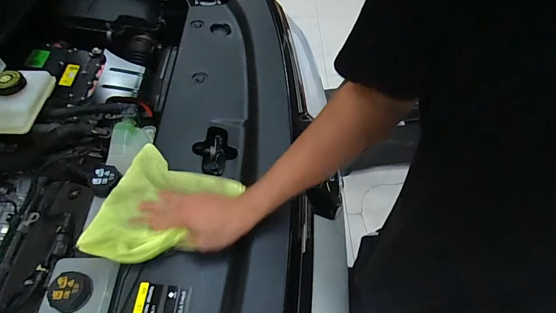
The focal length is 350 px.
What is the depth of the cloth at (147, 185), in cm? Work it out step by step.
Opposite edges: (156, 147), (81, 252)
Physical size ≈ 19.0 cm
Size in pixels = √((156 - 81)² + (252 - 147)²) = 129 px
Depth = focal length · physical size / size in pixels = 350 · 19.0 / 129 = 51.6 cm
